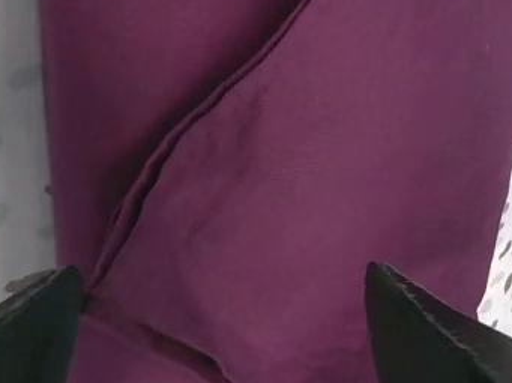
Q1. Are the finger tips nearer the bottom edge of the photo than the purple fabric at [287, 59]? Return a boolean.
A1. True.

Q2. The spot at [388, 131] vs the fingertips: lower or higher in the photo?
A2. Higher.

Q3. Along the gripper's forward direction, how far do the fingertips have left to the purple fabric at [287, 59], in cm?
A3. Approximately 9 cm.

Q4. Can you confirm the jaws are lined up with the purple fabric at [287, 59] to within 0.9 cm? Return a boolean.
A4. false

